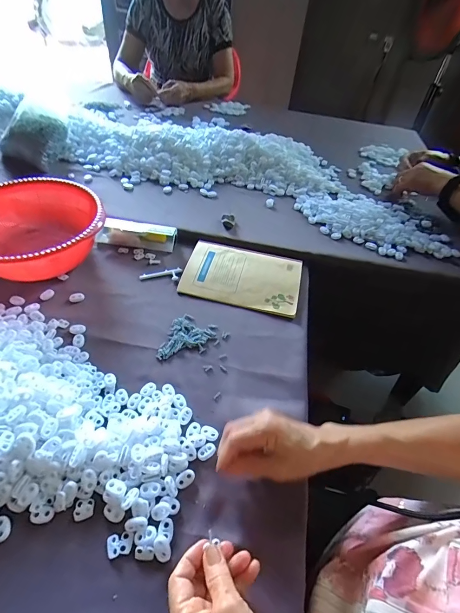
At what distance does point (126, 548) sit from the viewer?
32.6cm

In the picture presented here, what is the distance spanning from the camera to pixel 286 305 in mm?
568

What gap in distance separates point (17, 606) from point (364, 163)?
3.821 feet

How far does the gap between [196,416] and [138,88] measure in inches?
49.74

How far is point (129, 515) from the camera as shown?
0.340 meters

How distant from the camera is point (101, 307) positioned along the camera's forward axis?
544 millimetres

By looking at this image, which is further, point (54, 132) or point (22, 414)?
point (54, 132)

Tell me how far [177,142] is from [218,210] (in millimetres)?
265

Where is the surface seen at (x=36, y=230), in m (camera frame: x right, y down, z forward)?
(-0.386, -0.152, 0.657)

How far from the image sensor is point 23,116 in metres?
0.766

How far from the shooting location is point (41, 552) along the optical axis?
32.2 cm

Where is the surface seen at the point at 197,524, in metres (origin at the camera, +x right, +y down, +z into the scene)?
(-0.034, 0.229, 0.345)

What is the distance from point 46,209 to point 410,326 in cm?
85.2

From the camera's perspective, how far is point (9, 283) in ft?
1.832

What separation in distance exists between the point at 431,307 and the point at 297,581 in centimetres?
64.8

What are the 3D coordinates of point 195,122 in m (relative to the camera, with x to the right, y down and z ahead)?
(-0.120, -0.641, 1.142)

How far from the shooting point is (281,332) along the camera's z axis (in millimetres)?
536

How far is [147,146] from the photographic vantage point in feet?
2.828

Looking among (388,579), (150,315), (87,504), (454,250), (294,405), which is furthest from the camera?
(454,250)

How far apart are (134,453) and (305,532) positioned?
0.667ft

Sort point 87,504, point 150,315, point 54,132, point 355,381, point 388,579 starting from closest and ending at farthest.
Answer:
point 388,579 → point 87,504 → point 150,315 → point 54,132 → point 355,381

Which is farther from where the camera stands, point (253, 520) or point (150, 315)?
point (150, 315)

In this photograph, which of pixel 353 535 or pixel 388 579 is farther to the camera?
pixel 353 535
